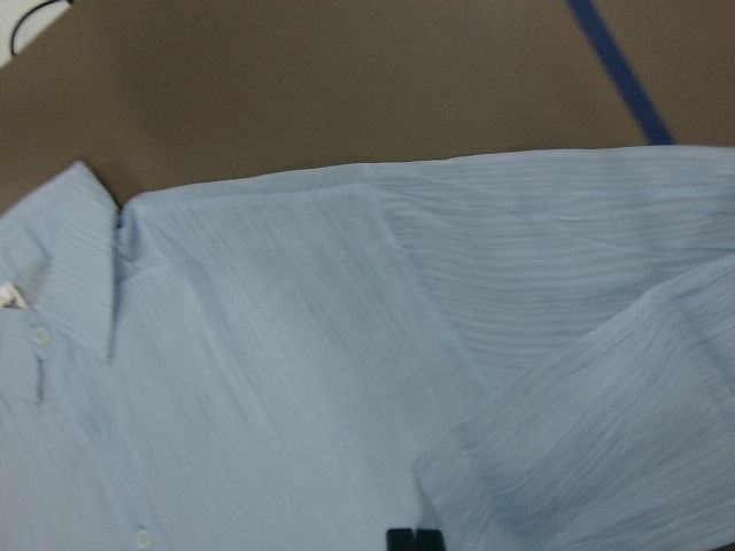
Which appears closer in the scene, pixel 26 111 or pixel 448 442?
pixel 448 442

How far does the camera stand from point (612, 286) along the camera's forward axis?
0.26 m

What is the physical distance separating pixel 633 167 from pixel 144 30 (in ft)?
0.94

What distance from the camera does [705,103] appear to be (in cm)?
24.2

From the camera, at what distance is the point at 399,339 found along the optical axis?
0.28m

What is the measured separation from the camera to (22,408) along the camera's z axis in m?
0.36

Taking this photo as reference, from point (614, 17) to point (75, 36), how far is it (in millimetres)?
314

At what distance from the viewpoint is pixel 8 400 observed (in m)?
0.37

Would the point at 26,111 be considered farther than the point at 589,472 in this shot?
Yes

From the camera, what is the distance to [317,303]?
0.30 m

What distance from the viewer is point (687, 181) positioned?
246 mm

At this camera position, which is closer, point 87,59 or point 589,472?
point 589,472

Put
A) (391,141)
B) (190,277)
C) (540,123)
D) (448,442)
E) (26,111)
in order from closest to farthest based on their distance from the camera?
(448,442), (540,123), (391,141), (190,277), (26,111)

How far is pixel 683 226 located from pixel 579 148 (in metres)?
0.06

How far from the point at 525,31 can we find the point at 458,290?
0.13m

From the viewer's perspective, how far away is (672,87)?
24.5 centimetres

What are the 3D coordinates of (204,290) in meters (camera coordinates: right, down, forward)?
(-0.098, 0.010, 0.319)

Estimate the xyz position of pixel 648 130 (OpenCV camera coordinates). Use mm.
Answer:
(131, -68, 249)

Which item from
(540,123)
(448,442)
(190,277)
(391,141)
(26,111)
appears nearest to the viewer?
(448,442)

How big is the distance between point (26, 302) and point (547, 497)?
34.2 centimetres

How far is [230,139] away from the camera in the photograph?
12.19 inches

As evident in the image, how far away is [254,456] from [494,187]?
206 mm

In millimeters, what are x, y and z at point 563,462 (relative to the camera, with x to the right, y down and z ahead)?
(81, 78, 221)
